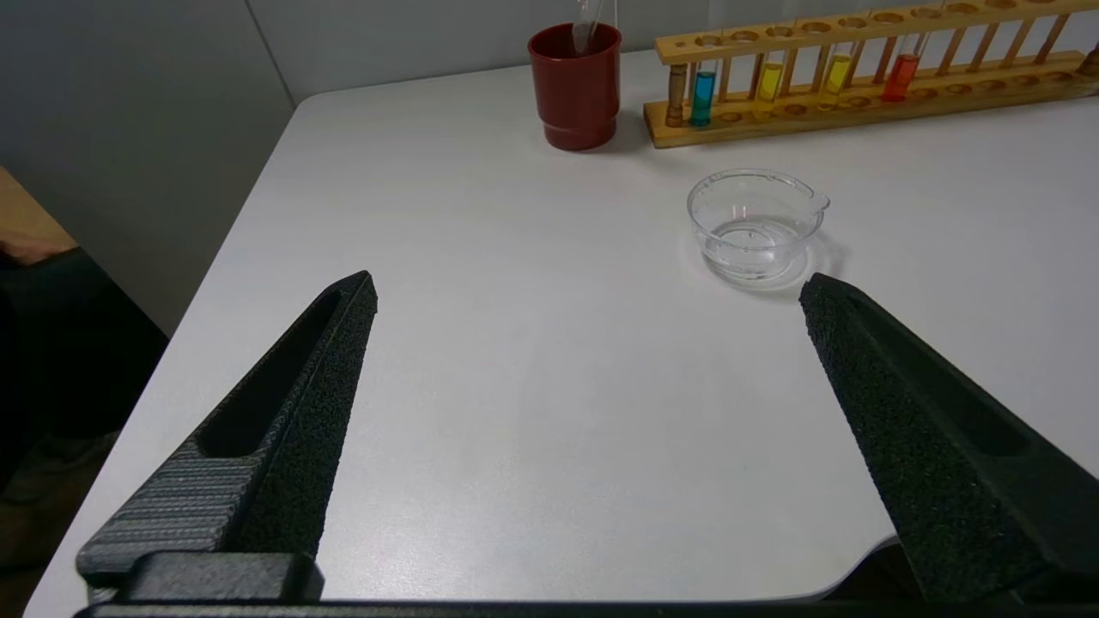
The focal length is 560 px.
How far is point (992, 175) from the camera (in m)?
0.423
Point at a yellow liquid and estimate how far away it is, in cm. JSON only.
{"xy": [841, 61], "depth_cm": 49.4}
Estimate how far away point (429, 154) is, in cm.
53.5
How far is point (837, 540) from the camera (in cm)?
25.9
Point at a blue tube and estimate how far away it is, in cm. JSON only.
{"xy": [704, 80], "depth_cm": 48.0}
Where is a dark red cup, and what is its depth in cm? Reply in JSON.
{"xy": [573, 80], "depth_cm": 46.8}
